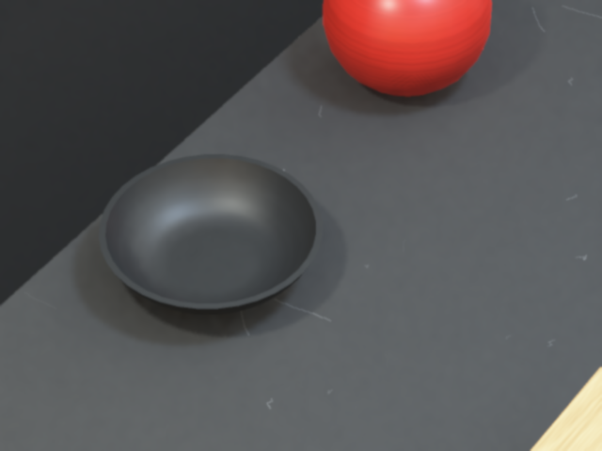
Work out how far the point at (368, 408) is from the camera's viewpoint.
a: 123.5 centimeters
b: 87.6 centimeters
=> b
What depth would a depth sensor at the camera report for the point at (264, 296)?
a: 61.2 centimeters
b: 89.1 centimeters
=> b
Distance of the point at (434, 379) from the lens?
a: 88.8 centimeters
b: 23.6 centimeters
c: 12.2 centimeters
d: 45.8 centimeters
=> a
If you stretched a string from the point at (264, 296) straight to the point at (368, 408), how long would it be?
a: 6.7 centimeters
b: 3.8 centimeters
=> a
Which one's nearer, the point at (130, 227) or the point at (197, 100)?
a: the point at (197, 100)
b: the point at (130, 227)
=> b
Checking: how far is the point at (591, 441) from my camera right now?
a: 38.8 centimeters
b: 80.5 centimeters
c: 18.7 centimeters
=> b
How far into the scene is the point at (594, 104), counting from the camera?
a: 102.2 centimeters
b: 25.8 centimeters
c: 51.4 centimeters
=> a
